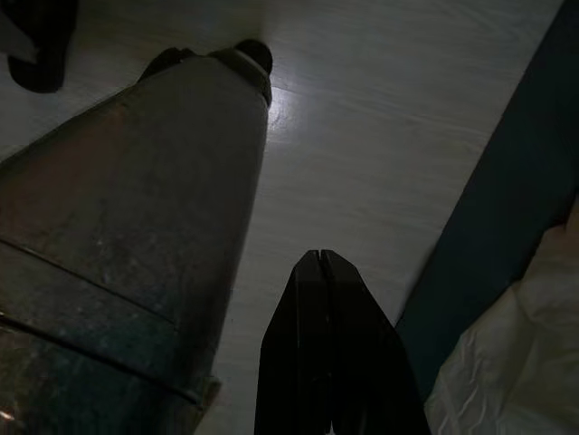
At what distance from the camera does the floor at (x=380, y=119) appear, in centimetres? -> About 56.9 centimetres.
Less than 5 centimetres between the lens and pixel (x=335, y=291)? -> no
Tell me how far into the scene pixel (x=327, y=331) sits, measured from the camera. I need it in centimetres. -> Somewhere near 7.2 centimetres.
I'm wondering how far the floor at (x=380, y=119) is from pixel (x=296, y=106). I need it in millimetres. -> Looks like 133 millimetres.
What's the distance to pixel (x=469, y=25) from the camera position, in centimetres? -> Pixel (x=469, y=25) sits about 52.2 centimetres away.
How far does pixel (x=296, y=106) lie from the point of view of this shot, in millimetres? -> That's 554 millimetres.
